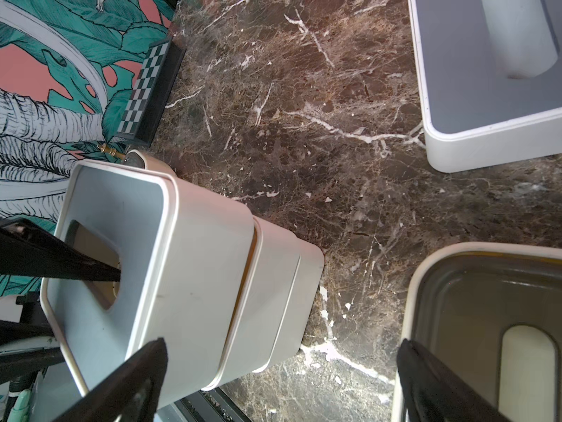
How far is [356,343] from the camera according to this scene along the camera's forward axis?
227 millimetres

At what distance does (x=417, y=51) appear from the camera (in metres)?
0.206

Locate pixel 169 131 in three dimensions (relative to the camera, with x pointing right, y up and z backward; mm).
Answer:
(-252, 165, -536)

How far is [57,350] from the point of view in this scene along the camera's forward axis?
0.591ft

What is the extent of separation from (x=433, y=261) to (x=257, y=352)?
0.146m

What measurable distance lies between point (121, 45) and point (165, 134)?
323 mm

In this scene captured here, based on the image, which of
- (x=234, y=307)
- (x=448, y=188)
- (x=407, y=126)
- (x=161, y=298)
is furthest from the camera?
(x=407, y=126)

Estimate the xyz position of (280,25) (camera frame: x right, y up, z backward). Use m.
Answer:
(-0.001, 0.292, -0.409)

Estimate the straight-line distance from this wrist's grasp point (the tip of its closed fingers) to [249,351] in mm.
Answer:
102

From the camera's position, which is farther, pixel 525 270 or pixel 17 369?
pixel 17 369

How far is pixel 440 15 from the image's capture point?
20.3 centimetres

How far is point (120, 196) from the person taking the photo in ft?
0.470

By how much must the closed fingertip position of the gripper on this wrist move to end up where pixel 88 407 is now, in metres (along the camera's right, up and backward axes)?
(-0.050, 0.005, 0.034)

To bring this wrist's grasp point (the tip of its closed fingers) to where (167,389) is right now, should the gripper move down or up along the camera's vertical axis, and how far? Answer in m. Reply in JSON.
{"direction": "down", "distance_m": 0.037}

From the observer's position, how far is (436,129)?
183 millimetres

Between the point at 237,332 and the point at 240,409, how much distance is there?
181mm

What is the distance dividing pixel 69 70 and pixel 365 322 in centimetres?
80.7

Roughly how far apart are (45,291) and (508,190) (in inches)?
15.66

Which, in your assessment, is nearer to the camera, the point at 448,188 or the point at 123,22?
the point at 448,188

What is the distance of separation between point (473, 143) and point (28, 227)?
0.310 meters

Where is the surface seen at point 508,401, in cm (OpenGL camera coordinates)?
(12.1, -9.4, -12.4)

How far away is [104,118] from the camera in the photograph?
0.645 metres

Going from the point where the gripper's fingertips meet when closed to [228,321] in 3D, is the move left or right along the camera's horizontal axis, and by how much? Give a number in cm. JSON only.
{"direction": "left", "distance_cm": 3.4}

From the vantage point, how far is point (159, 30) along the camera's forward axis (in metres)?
0.713

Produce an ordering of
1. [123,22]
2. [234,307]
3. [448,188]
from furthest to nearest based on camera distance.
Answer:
[123,22] → [448,188] → [234,307]

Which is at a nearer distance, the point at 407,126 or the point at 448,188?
the point at 448,188

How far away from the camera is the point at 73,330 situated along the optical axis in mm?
161
